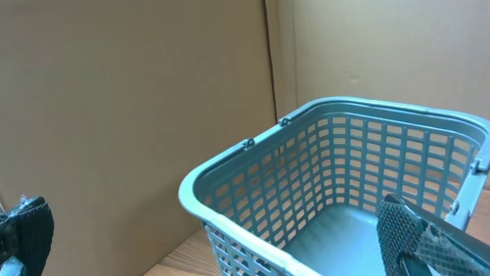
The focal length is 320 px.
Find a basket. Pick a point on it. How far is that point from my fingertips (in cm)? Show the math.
Where the fingertips would meet: at (214, 213), depth ~ 9.5 cm
Basket: at (333, 110), depth ~ 66.2 cm
Forward = object depth - fingertip depth = 66.2 - 9.5 = 56.7 cm
Right of the fingertips ~ 24.2 cm
Down from the fingertips ~ -1.4 cm
Straight-line distance = sqrt(forward**2 + right**2 + down**2) = sqrt(56.7**2 + 24.2**2 + (-1.4)**2) = 61.7 cm
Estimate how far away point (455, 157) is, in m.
0.533
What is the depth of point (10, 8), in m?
0.449
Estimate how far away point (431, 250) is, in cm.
7.1
